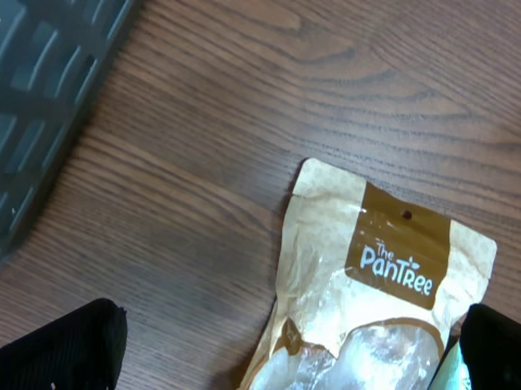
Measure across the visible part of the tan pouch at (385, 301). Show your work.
Actual size ≈ 12.5 cm
Opposite edges: (277, 273), (456, 320)
Apparent size = sqrt((456 - 277)^2 + (320 - 273)^2) = 185 px
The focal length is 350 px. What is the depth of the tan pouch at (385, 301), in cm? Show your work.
Depth = focal length * actual size / apparent size = 350 * 12.5 / 185 = 23.6 cm
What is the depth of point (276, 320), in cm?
22.4
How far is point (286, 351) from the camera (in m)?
0.21
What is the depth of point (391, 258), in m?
0.22
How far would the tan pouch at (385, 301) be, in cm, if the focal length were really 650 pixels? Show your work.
Depth = focal length * actual size / apparent size = 650 * 12.5 / 185 = 43.9 cm
